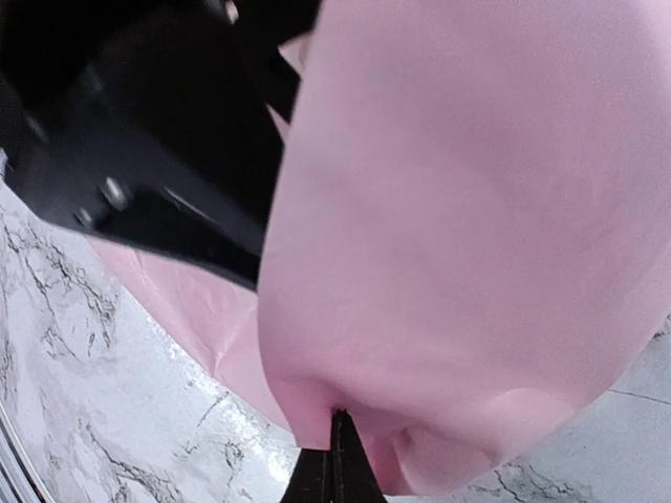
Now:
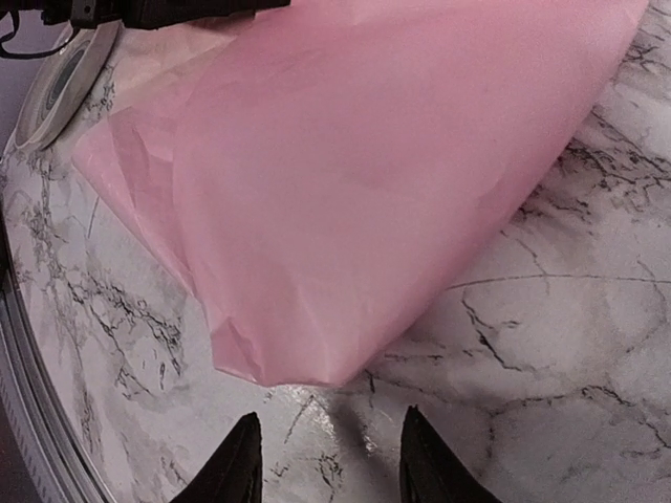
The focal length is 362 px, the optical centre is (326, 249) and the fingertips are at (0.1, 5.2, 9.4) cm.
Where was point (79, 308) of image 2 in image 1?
[12, 256]
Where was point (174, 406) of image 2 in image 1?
[99, 374]
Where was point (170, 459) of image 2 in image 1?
[87, 421]
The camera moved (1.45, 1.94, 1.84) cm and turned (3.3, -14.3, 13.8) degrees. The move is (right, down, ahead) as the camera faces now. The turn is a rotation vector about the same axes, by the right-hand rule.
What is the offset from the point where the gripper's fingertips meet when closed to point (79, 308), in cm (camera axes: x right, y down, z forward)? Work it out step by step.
In image 1: (12, 256)
Lens distortion: too large to triangulate
Depth ≈ 19.2 cm
Right of the camera ≈ -15.9 cm
Down from the camera ≈ 3.8 cm
From the fingertips = (right, down, depth) - fingertips = (-15.9, 3.8, 19.2) - (0.1, 5.2, 9.4) = (-16.0, -1.4, 9.8) cm
Between the fingers? no
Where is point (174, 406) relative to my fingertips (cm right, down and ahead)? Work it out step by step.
In image 1: (99, 374)
Lens distortion: too large to triangulate
Depth ≈ 14.3 cm
Right of the camera ≈ -6.9 cm
Down from the camera ≈ 7.1 cm
From the fingertips = (right, down, depth) - fingertips = (-6.9, 7.1, 14.3) - (0.1, 5.2, 9.4) = (-7.0, 1.9, 4.9) cm
Between the fingers? no
